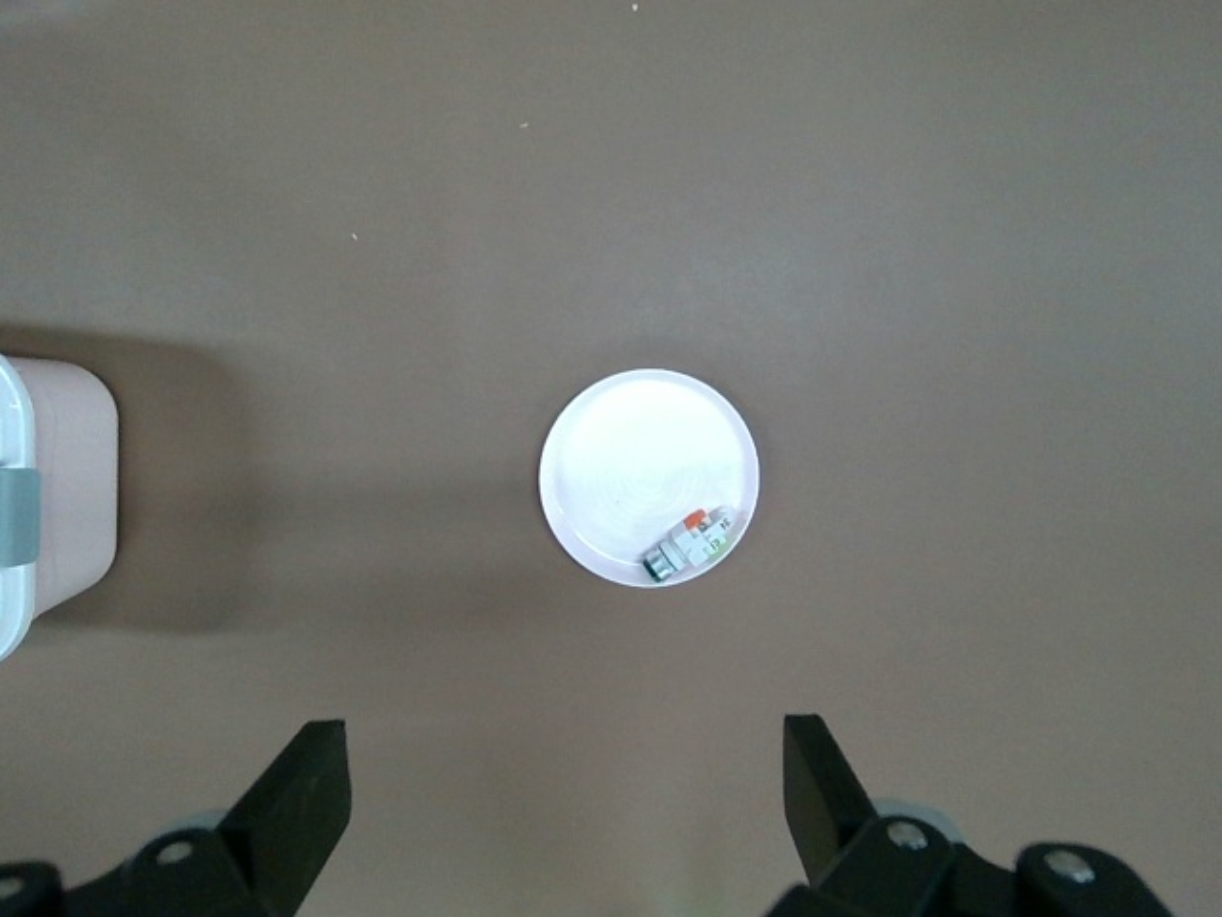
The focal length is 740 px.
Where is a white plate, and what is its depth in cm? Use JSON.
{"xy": [646, 447], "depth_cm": 63.1}
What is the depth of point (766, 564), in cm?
64.7
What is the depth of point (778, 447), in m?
0.635
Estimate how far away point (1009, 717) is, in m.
0.665
